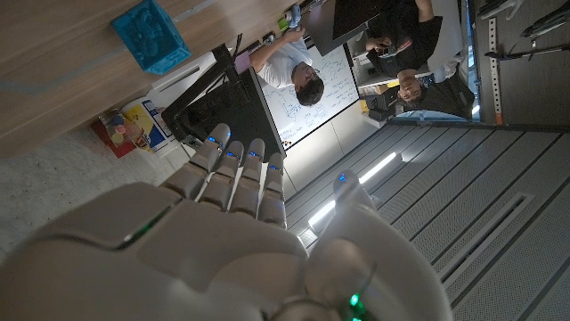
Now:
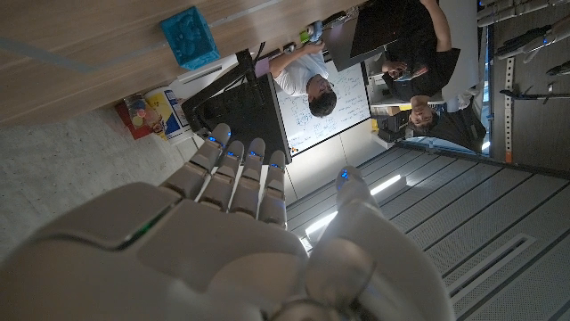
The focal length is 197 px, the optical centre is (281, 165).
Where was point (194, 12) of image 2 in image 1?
[151, 5]
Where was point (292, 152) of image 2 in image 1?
[285, 146]
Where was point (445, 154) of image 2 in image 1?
[436, 125]
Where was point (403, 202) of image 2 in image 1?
[401, 179]
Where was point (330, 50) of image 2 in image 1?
[312, 35]
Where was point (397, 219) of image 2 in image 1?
[398, 197]
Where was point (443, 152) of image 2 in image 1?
[435, 123]
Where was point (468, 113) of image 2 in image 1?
[455, 81]
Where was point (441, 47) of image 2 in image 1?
[423, 17]
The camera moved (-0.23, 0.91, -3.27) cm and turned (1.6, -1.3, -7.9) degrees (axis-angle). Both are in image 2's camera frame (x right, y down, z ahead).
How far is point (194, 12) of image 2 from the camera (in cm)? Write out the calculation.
In image 1: (151, 5)
Lens distortion: small, but non-square pixels can throw off triangulation
Depth: about 26.5 cm
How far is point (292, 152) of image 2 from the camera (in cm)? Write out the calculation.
In image 1: (285, 146)
Lens distortion: small
With the camera's turn undone = (285, 146) rotated by (-1.6, 1.3, 7.9) degrees = (292, 153)
Disparity in y = 153 - 152 = 1 px, too small to triangulate
Depth: about 232.3 cm
